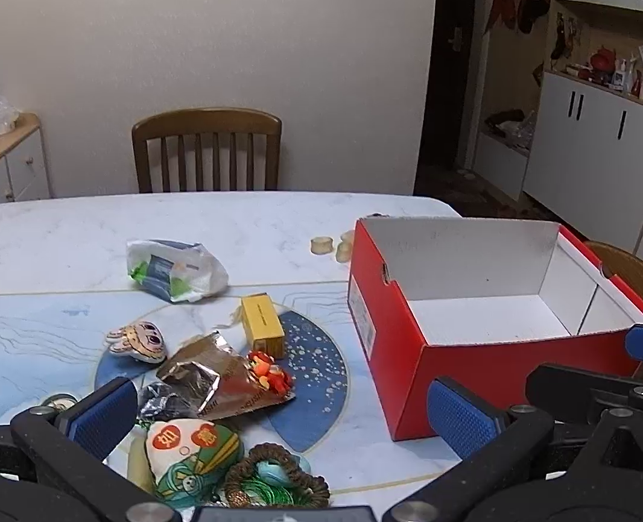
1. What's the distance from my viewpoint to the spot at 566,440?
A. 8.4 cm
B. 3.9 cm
A. 8.4 cm
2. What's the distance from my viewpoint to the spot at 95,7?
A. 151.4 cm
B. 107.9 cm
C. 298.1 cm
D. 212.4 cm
B. 107.9 cm
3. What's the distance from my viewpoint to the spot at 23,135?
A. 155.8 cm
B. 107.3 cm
B. 107.3 cm
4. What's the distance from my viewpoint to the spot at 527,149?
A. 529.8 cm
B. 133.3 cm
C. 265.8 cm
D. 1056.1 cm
C. 265.8 cm
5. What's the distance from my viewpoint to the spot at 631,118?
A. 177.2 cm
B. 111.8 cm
A. 177.2 cm
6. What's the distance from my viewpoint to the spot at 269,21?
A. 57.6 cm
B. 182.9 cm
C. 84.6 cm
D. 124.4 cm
D. 124.4 cm
